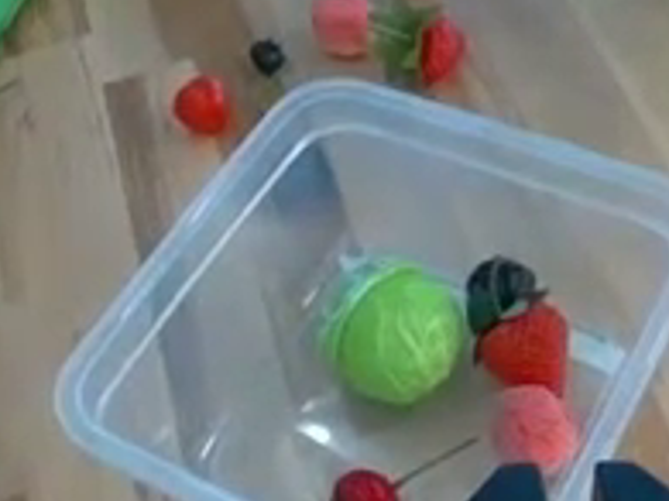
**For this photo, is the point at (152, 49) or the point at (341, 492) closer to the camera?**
the point at (341, 492)

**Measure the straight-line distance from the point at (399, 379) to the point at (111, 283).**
I get 15.0 cm.

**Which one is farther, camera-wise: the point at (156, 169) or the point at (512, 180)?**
The point at (156, 169) is more distant.

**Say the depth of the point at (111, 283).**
The camera is 47.8 cm from the point at (111, 283).

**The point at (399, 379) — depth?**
About 38.7 cm.

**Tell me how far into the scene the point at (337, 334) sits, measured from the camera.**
Depth: 39.9 cm.

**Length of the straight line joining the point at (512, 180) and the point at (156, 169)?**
Around 18.4 cm.

